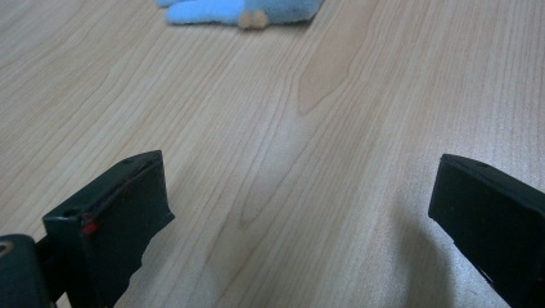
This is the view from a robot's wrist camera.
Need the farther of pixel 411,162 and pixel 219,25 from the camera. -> pixel 219,25
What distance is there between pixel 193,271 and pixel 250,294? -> Roughly 2.4 cm.
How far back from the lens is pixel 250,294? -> Looks like 10.0 cm.
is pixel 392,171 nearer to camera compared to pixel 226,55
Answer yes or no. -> yes
